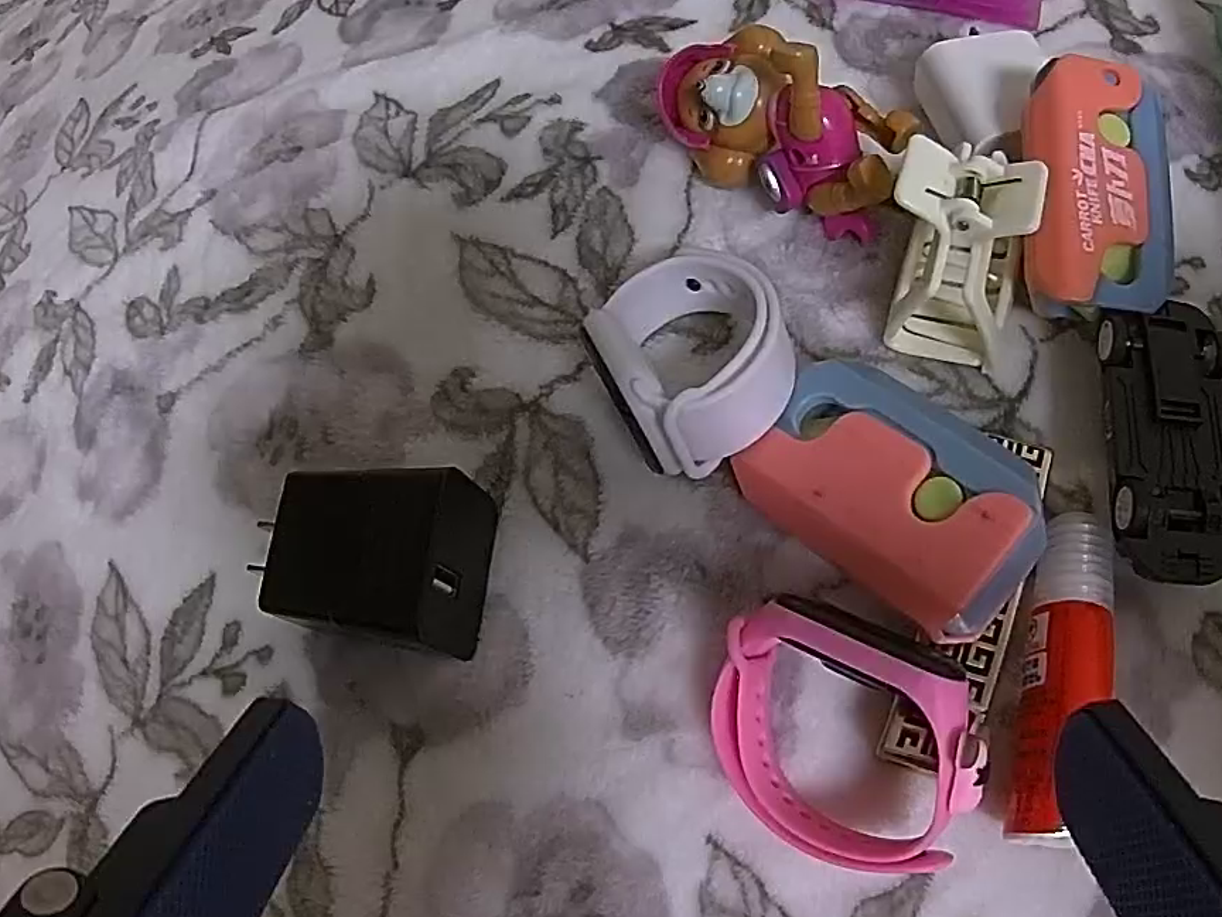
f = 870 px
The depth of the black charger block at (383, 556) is 19.0 cm.
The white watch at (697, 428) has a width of 4.3 cm.
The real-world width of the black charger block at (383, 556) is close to 4.0 cm.
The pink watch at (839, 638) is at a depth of 16.9 cm.
